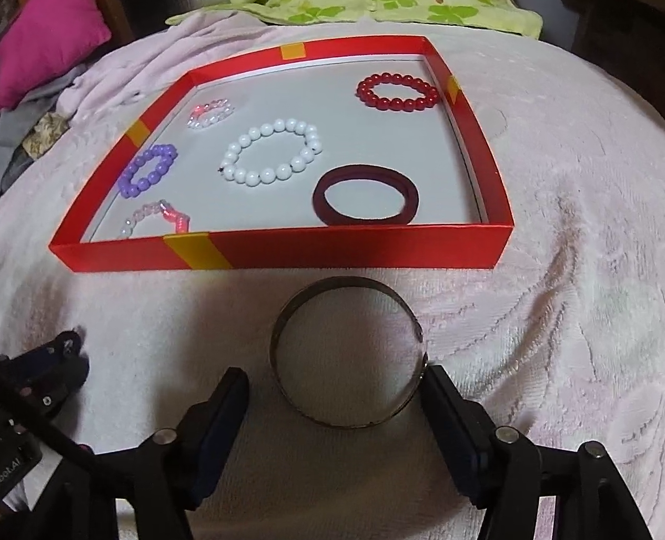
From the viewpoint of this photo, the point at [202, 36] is 41 centimeters away.
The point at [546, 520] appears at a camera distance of 7 centimeters.
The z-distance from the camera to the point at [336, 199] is 17 centimeters.
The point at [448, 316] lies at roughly 13 centimeters from the camera.
